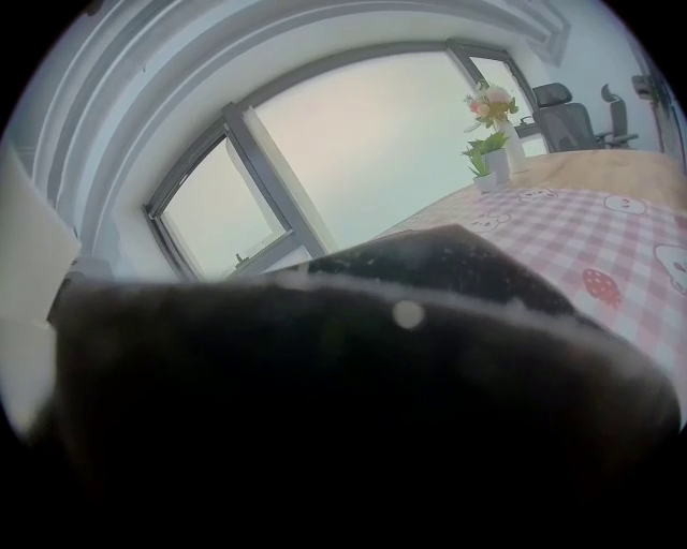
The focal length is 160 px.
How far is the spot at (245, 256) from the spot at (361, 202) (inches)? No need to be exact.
about 31 in
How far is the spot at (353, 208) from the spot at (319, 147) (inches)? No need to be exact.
about 16 in
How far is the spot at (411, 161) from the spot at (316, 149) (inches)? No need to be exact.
about 22 in
